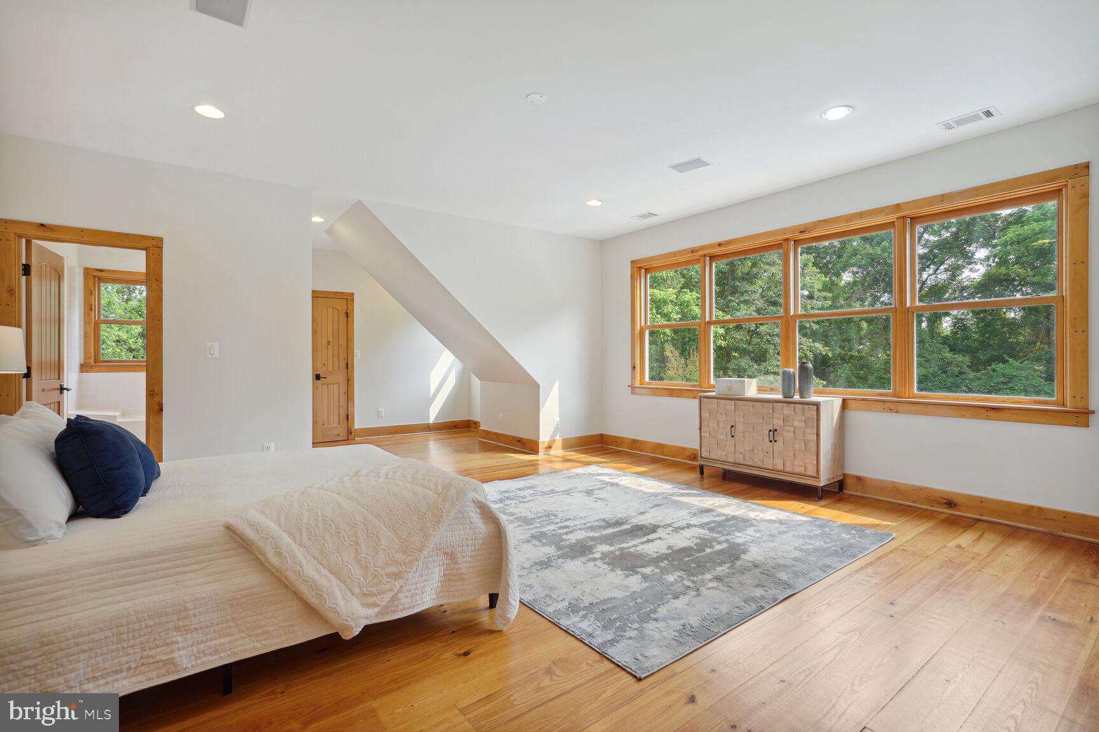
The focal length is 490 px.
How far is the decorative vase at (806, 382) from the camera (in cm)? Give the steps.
Opposite edges: (805, 360), (805, 398)
Real size ≈ 33.1 cm
Size in the image = 398 - 360 = 38 px
Depth = focal length × real size / size in the image = 490 × 33.1 / 38 = 426.8 cm
